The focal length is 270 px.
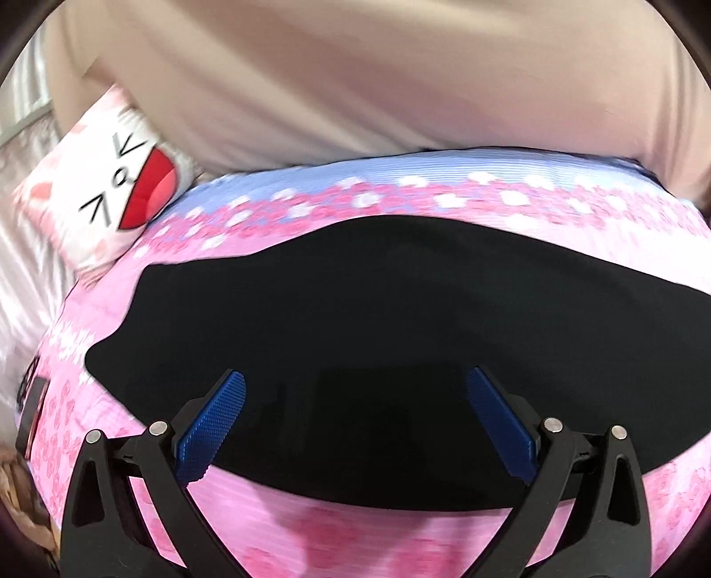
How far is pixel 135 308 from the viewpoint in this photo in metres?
0.218

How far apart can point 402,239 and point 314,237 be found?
0.075 metres

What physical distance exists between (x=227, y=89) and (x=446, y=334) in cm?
43.0

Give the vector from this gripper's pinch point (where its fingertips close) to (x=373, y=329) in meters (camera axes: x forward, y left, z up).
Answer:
(0.041, -0.013, 0.011)

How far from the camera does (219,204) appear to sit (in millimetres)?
404

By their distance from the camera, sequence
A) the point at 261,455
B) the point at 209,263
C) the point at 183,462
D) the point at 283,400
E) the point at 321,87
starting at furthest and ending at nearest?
the point at 321,87 → the point at 209,263 → the point at 283,400 → the point at 261,455 → the point at 183,462

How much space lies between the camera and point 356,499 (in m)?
0.107

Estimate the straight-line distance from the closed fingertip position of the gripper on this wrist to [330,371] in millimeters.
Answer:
32

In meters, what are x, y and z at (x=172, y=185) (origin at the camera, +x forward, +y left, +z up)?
(0.427, 0.360, 0.211)

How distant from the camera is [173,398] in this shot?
0.154 m

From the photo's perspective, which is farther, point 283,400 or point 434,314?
point 434,314

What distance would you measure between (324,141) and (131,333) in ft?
1.210

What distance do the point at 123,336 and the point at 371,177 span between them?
1.192 feet

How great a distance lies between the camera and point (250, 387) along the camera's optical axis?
0.156 metres

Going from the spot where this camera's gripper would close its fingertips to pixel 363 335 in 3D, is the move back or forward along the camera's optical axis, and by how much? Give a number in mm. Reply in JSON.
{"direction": "forward", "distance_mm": 39}

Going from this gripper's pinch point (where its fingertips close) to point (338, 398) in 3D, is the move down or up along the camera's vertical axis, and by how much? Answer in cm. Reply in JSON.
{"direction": "down", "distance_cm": 2.5}

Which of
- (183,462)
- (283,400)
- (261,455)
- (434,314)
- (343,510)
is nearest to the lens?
(183,462)

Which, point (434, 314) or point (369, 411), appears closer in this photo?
point (369, 411)

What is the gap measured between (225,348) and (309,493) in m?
0.113

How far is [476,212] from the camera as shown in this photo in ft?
0.871

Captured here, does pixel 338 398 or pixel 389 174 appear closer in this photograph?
pixel 338 398

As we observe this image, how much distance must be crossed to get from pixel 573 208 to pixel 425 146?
235 millimetres

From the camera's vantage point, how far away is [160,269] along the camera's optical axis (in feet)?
0.790

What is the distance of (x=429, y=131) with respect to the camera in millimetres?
336

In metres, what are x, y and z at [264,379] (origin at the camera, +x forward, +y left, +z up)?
(0.158, 0.056, -0.055)

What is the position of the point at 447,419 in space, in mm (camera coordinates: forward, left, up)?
(128, -49, -67)

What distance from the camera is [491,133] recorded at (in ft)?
1.006
